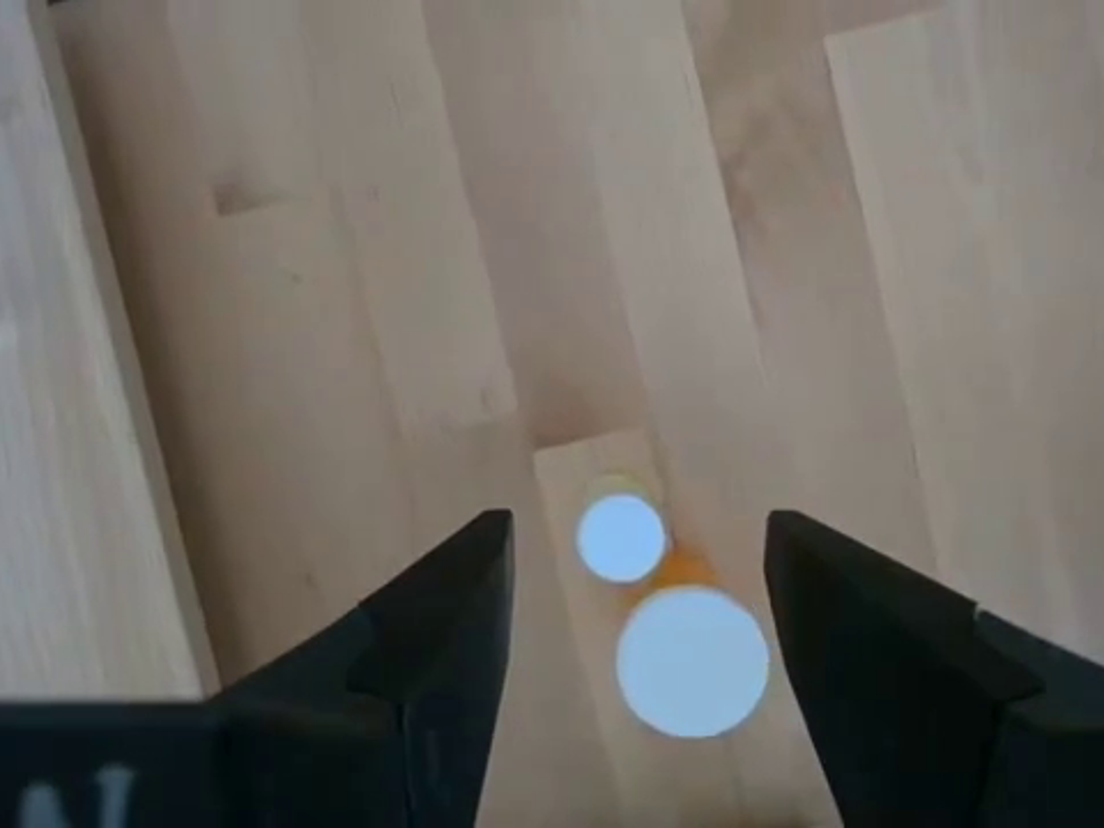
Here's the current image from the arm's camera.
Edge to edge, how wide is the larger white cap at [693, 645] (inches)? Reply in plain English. The width of the larger white cap at [693, 645] is 1.7 in.
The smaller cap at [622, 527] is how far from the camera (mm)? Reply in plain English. The z-distance from the camera to the smaller cap at [622, 527] is 224 mm.
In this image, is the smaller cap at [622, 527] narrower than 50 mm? yes
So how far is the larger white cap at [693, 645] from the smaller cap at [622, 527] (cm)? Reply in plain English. The straight-line distance between the larger white cap at [693, 645] and the smaller cap at [622, 527] is 4.0 cm.
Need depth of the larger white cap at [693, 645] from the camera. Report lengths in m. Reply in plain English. In this image, the depth of the larger white cap at [693, 645] is roughly 0.220 m.
